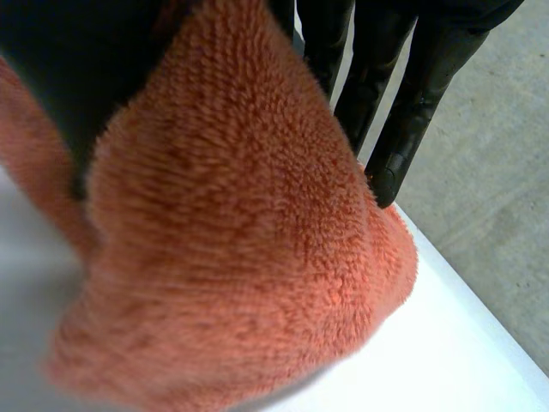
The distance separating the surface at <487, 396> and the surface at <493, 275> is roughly 338 millimetres.
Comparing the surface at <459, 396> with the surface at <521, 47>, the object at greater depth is the surface at <521, 47>.
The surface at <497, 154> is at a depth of 544 millimetres.
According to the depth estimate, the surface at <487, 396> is 243 millimetres from the camera.
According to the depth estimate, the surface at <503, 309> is 507 millimetres from the camera.
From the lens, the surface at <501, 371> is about 315 millimetres away.
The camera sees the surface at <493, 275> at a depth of 522 millimetres.
